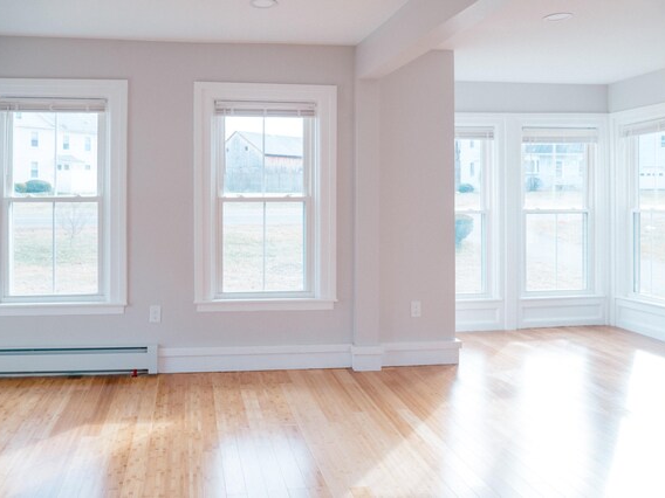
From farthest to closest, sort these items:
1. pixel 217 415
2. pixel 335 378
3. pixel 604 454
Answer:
pixel 335 378
pixel 217 415
pixel 604 454

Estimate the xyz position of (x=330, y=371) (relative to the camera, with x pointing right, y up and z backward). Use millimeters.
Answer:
(-12, -885, -5305)

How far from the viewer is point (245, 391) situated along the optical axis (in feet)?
15.6

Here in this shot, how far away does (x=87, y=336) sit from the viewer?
5.20 m

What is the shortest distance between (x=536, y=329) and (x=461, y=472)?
405 centimetres

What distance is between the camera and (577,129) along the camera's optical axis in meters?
7.18

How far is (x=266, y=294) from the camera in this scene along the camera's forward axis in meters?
5.42

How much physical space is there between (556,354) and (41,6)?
14.6ft

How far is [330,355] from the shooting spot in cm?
541

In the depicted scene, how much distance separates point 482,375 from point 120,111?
3.15 m

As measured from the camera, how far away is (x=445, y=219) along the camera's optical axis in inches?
216

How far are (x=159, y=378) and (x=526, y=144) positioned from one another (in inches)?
163

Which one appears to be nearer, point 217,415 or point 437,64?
point 217,415

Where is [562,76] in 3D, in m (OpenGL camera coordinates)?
(2.11, 1.59, -6.70)

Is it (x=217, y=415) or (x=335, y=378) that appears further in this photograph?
(x=335, y=378)

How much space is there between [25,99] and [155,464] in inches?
117

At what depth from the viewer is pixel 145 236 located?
5.21 metres

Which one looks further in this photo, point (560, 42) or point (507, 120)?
point (507, 120)

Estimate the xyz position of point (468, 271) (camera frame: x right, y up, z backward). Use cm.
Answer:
(131, -22, -705)

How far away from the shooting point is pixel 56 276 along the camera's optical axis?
5.22m

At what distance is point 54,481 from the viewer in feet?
10.5

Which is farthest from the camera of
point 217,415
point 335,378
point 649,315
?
point 649,315

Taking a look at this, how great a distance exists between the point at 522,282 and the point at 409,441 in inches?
148
